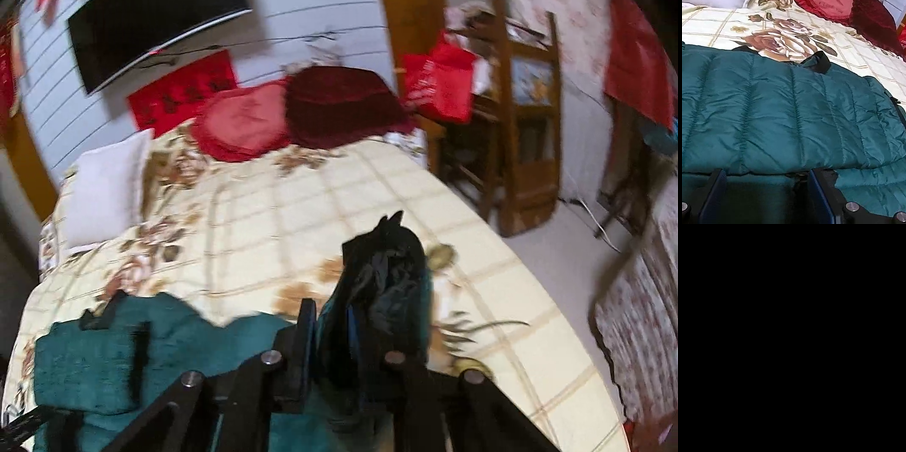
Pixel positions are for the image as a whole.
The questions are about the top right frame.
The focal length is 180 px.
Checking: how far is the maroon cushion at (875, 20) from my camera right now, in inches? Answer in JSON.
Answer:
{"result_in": 37.1}
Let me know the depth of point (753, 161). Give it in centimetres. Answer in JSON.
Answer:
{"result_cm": 14.4}
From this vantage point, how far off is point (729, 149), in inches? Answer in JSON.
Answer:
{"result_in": 5.5}
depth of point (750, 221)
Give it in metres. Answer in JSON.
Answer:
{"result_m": 0.123}
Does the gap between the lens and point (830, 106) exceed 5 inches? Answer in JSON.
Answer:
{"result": true}
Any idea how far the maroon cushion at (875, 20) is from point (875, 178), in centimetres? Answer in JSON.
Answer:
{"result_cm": 107.7}
